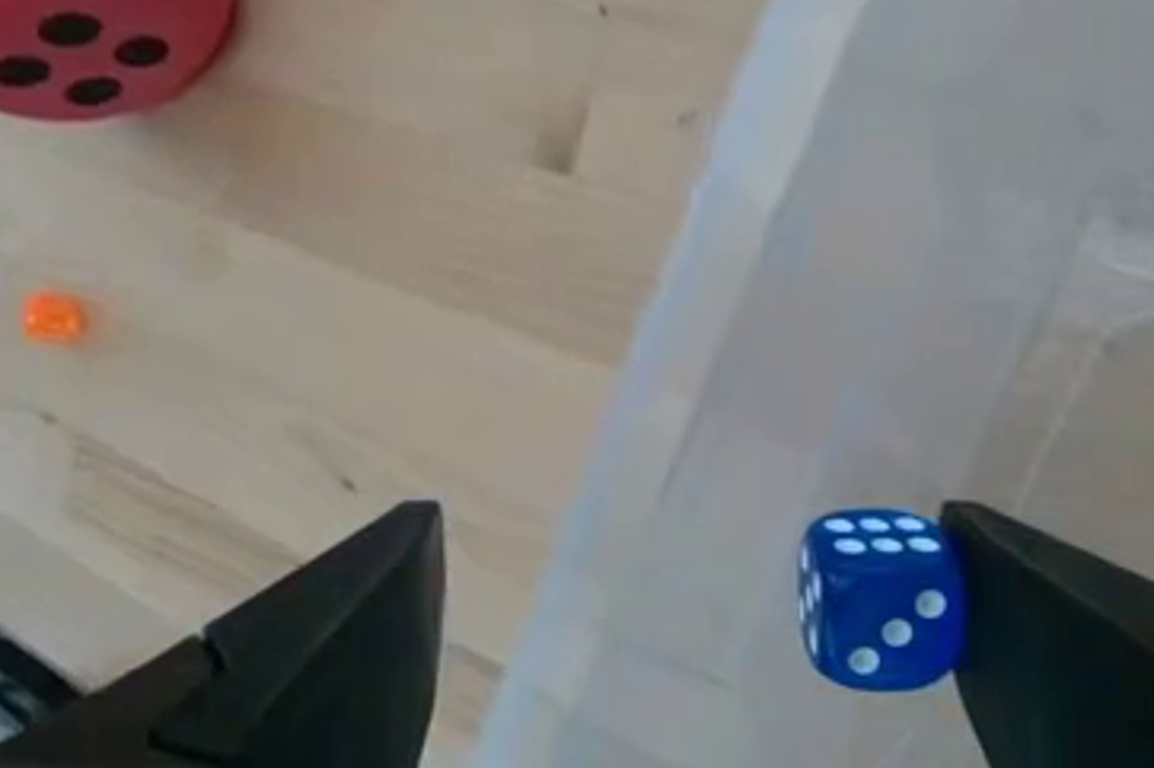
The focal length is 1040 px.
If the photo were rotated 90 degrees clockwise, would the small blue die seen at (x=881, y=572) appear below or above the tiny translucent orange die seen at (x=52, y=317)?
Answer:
below
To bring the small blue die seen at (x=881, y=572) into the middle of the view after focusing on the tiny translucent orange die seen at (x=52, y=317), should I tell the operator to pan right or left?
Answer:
right
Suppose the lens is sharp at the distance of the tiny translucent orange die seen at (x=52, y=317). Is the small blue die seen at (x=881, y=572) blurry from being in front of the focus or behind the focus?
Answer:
in front of the focus
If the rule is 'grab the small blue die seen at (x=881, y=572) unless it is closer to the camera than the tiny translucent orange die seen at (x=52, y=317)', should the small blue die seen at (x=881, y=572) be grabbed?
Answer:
no
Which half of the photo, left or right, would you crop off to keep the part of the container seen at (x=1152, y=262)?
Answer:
left
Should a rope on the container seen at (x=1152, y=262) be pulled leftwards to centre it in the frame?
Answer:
yes
